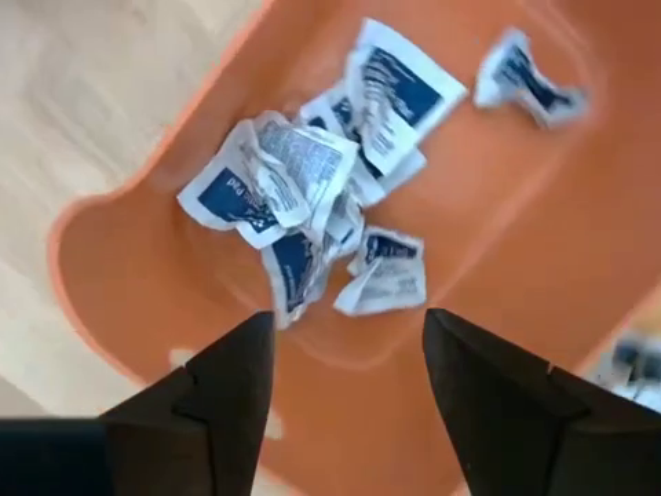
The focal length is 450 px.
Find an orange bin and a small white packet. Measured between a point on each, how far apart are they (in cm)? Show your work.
Orange bin: pixel (561, 215), depth ≈ 17.5 cm
Small white packet: pixel (512, 80), depth ≈ 17.8 cm
Difference in the image plane ≈ 5.7 cm
Depth difference = 17.8 − 17.5 = 0.3 cm
Total distance = √(difference in the image plane² + depth difference²) = √(5.7² + 0.3²) = 5.7 cm
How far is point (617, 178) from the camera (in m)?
0.161
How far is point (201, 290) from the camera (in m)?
0.193
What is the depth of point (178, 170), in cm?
16.7
